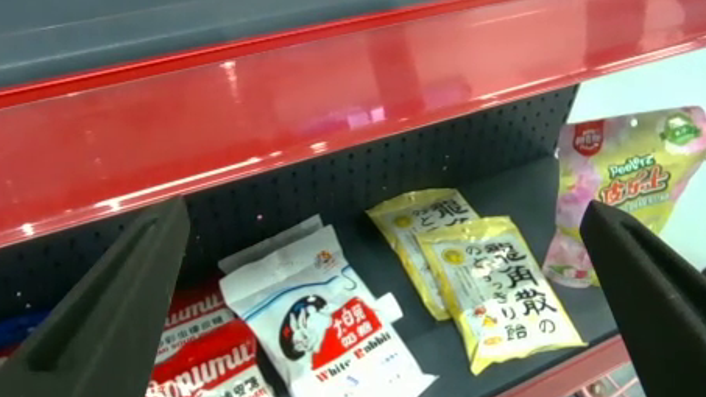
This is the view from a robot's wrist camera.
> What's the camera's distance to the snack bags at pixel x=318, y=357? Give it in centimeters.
49.5
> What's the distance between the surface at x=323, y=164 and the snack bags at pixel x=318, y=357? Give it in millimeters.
234
